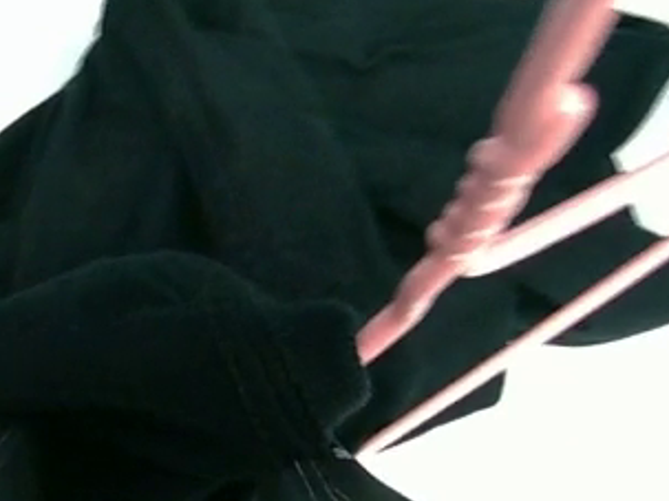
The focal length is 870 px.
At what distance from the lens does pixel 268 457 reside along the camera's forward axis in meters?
0.13

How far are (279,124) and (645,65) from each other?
161 mm

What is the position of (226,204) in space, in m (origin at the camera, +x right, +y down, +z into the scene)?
(-0.029, -0.012, 0.230)

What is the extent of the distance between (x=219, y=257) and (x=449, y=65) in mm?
132

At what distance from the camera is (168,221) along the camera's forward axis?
0.761ft

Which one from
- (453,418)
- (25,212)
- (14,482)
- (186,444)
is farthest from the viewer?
(453,418)

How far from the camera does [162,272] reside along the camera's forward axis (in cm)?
13.8

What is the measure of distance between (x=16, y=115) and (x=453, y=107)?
0.485ft

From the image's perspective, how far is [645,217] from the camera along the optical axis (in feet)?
1.32

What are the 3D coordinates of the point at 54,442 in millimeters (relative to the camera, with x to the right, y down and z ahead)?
(-48, 33, 141)

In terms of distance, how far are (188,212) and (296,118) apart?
42mm

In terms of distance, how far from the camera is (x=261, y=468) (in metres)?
0.14

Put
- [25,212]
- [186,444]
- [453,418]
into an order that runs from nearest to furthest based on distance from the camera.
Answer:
[186,444]
[25,212]
[453,418]

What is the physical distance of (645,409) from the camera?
0.40m

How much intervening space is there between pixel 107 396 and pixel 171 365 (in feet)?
0.04

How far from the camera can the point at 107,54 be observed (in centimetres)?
24.5

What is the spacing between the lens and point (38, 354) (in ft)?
0.43

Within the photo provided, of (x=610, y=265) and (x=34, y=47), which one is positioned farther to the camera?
(x=610, y=265)

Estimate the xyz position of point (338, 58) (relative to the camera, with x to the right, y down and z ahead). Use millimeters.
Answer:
(0, -64, 299)

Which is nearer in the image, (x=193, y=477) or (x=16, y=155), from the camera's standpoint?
(x=193, y=477)

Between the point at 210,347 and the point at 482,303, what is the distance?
18.6 centimetres

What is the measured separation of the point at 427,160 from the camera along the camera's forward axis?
30.4 cm

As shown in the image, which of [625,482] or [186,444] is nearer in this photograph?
[186,444]
